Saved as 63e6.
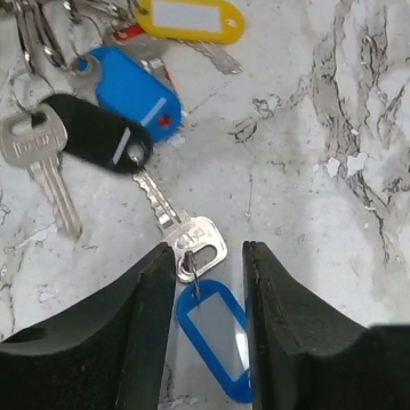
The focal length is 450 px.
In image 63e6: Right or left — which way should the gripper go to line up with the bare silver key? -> left
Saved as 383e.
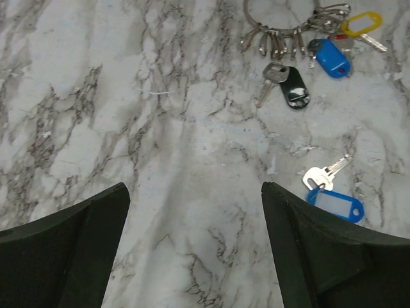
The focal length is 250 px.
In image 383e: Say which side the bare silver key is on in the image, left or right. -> right
